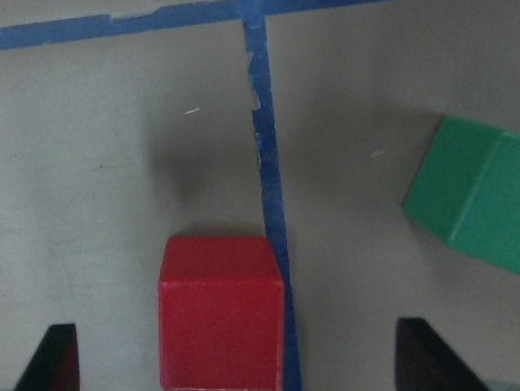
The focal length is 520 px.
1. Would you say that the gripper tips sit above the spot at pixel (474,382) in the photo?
yes
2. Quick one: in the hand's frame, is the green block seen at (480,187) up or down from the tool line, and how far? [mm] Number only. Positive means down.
-38
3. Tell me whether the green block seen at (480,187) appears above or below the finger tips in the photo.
above
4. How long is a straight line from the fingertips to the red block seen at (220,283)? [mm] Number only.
44
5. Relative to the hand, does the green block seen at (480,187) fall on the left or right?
right
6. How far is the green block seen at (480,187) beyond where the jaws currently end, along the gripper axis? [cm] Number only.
3.9
